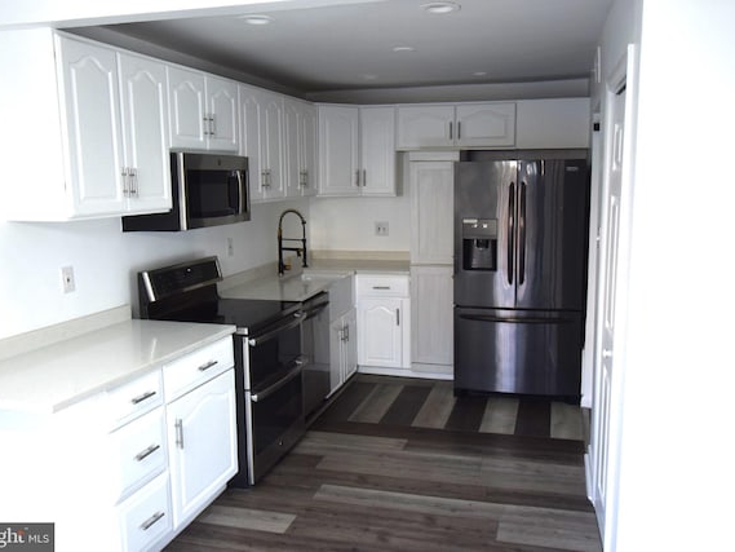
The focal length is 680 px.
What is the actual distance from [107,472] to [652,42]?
2.31 meters

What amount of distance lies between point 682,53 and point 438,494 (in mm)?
2320

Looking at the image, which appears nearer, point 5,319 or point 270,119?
point 5,319

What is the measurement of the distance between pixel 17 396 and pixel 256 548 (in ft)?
4.04

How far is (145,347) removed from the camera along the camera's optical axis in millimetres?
2859

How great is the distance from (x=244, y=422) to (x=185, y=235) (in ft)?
4.02

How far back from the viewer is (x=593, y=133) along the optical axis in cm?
431

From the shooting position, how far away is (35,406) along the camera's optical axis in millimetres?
2180

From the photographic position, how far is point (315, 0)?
228 cm

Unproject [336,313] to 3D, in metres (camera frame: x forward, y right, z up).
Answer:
(4.78, -0.22, -0.26)

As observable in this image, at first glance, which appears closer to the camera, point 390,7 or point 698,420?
point 698,420

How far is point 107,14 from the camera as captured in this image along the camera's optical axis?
7.97ft

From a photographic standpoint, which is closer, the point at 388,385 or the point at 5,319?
the point at 5,319

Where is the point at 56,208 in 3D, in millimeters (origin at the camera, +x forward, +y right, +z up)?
(2651, -1212, 262)

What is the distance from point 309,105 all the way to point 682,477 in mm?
3717

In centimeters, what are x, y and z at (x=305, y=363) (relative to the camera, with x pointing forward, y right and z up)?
(405, -37, -53)

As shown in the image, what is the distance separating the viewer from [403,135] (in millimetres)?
5301

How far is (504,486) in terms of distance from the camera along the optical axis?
345 cm

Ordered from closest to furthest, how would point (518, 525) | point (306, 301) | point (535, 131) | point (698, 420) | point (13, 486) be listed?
point (698, 420) < point (13, 486) < point (518, 525) < point (306, 301) < point (535, 131)

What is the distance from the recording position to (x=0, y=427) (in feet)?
8.17

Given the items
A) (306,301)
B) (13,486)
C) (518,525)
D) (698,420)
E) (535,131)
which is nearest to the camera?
(698,420)

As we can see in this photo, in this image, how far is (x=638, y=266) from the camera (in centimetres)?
209

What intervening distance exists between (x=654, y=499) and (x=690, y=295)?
26.8 inches
